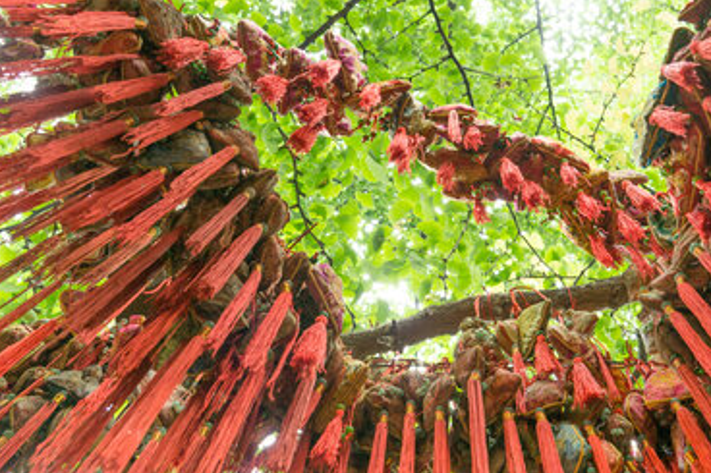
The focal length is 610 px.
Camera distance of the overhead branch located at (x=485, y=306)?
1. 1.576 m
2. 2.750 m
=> 1
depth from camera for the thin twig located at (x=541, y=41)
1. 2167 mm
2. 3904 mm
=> 1
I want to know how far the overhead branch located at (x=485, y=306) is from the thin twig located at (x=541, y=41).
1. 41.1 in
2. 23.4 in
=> 1
